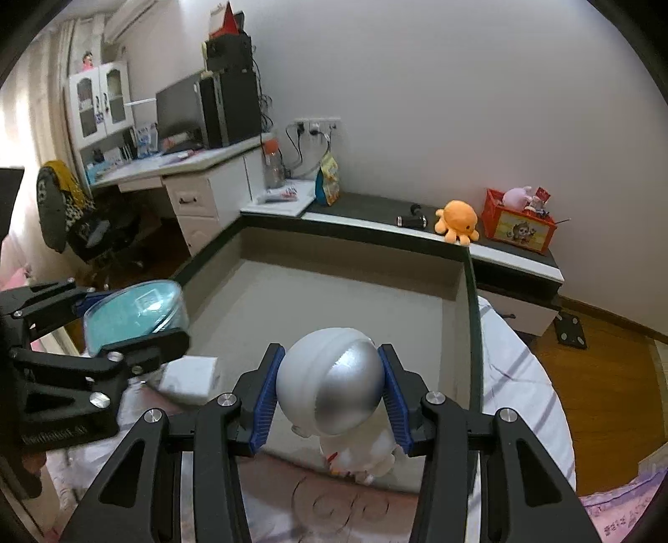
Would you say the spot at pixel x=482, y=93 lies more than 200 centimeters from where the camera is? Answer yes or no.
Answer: no
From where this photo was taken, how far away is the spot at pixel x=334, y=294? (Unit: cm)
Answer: Close to 27.4 centimeters.
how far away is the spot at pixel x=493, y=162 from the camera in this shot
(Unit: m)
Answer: Roughly 0.888 meters.
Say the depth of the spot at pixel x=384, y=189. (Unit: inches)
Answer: Around 46.9 inches.
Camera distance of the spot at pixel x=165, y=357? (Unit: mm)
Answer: The depth is 109 millimeters.
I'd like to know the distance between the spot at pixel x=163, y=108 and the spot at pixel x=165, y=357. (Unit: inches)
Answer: Looks like 69.7 inches.
